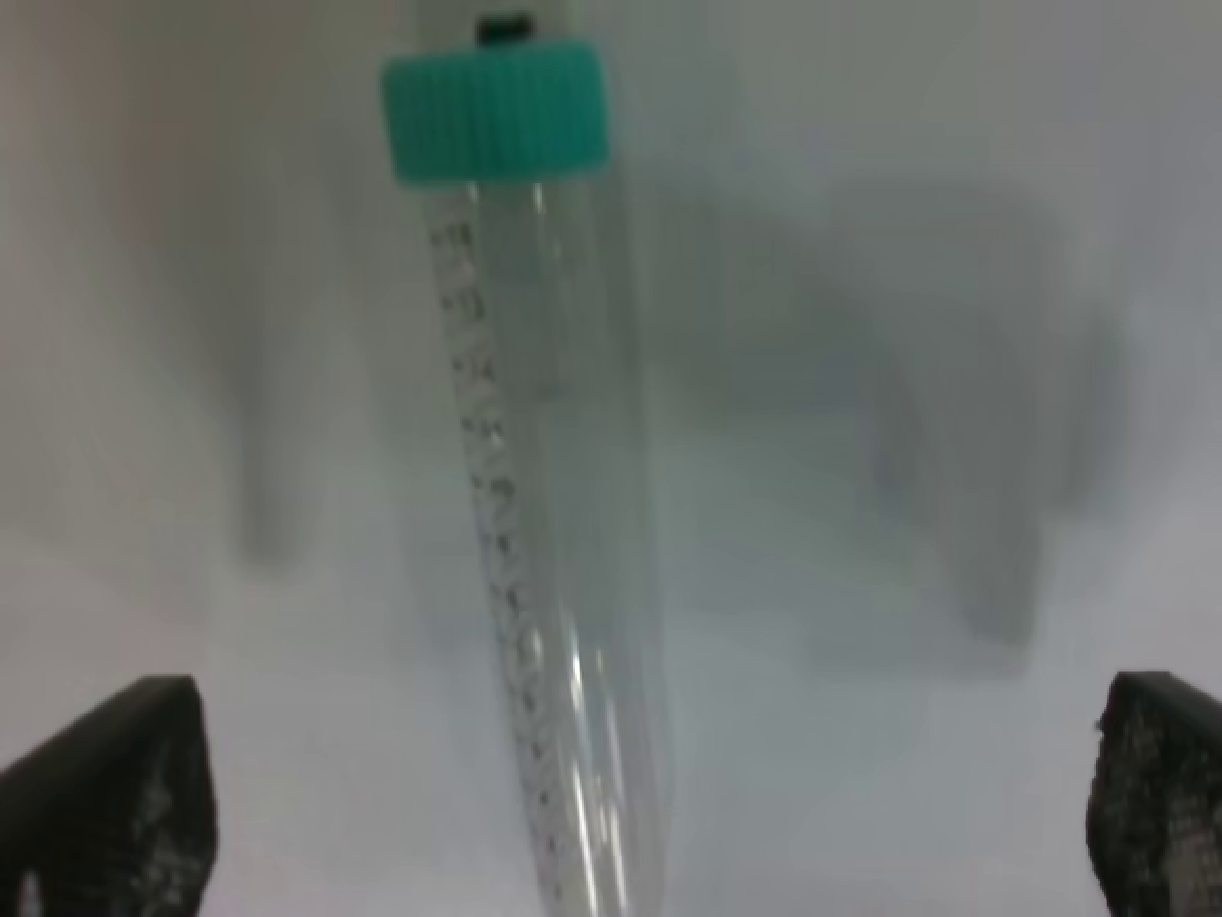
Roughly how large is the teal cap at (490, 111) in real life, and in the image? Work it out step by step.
True size ≈ 2.3 cm
Endpoints: (385, 116), (606, 107)
Apparent size = √((606 − 385)² + (116 − 107)²) = 221 px
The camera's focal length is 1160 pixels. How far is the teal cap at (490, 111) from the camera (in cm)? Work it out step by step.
Depth = focal length × true size / apparent size = 1160 × 2.3 / 221 = 12.1 cm
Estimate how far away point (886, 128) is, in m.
0.126
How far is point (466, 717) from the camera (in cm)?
15.0
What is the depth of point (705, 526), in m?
0.142
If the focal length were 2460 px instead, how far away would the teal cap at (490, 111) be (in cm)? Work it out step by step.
Depth = focal length × true size / apparent size = 2460 × 2.3 / 221 = 25.6 cm
